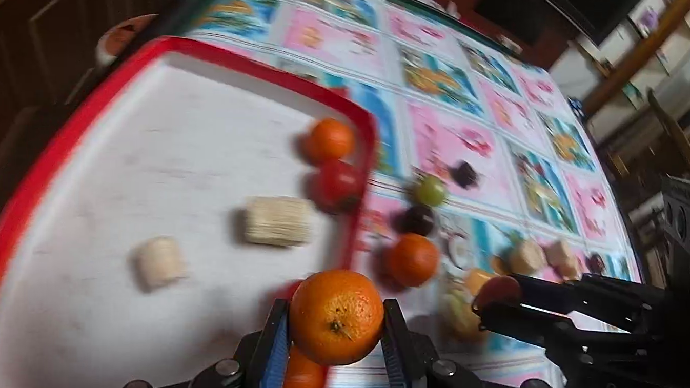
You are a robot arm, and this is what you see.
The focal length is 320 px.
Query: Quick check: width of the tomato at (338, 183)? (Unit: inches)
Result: 1.3 in
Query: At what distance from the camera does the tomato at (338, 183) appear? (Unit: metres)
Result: 0.203 m
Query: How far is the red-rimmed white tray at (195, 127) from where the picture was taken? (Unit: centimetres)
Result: 20.8 cm
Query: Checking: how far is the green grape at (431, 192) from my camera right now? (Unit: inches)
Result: 9.5 in
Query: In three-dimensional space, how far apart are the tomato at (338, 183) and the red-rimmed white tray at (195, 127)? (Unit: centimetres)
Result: 11.4 cm
